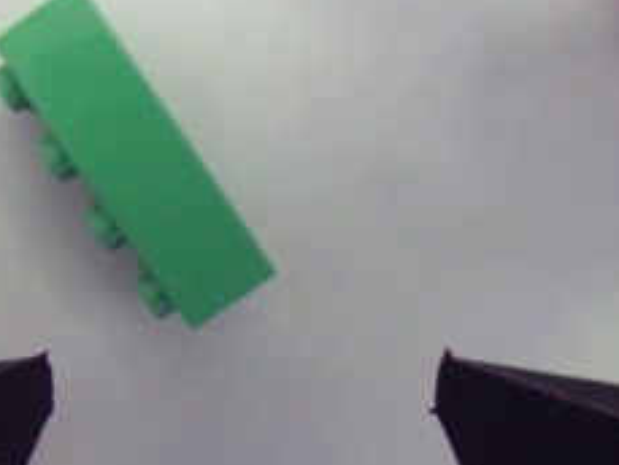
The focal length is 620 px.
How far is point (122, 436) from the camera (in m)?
0.144
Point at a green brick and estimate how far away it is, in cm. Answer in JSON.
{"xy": [66, 79], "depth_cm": 10.0}
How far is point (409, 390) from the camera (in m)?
0.151
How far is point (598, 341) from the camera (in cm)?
15.8
